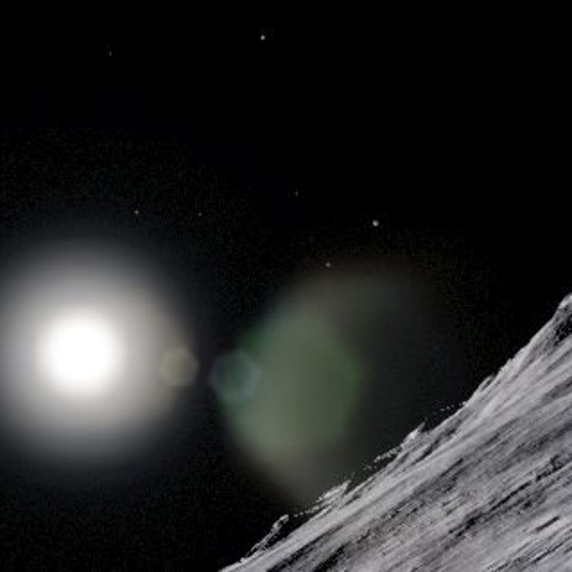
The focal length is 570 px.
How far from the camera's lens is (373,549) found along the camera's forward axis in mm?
41259

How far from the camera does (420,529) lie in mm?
37826

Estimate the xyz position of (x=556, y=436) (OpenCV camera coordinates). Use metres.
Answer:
(17.42, 10.42, 39.59)

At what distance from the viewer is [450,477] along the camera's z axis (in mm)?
48790

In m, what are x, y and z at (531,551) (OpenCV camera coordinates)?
(8.87, 9.96, 21.32)

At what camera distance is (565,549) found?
1944cm

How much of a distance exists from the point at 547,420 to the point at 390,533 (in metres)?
14.9

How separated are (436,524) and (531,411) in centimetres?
3051

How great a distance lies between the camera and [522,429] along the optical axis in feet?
163

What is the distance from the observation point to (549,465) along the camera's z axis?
33195 millimetres

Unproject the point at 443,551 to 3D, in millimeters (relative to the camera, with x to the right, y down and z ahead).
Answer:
(7979, 13935, 29249)

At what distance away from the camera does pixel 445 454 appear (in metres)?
74.3

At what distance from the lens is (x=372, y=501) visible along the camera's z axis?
6790 centimetres

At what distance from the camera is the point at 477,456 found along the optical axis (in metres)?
50.6

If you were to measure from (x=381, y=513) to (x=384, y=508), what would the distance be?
1.71 meters
